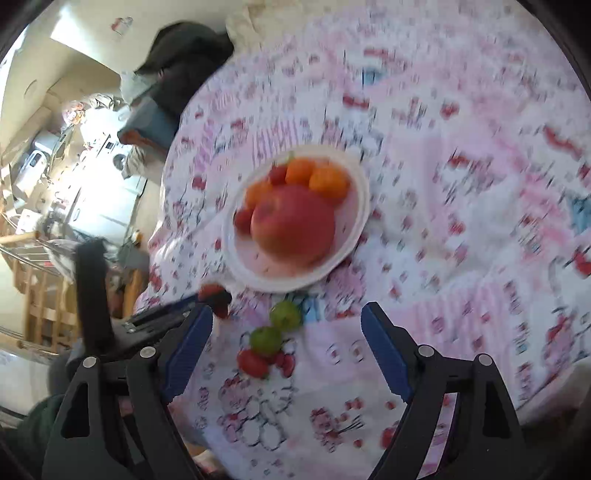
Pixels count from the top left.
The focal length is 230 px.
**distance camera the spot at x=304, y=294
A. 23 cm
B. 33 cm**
A. 23 cm

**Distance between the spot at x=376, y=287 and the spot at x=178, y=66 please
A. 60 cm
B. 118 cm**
B. 118 cm

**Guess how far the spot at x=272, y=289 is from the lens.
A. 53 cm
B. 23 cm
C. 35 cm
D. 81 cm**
B. 23 cm

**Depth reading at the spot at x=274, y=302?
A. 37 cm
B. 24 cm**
B. 24 cm

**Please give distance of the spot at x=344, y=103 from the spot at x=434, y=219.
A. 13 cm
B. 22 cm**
B. 22 cm

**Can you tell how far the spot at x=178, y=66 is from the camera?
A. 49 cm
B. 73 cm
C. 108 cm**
B. 73 cm

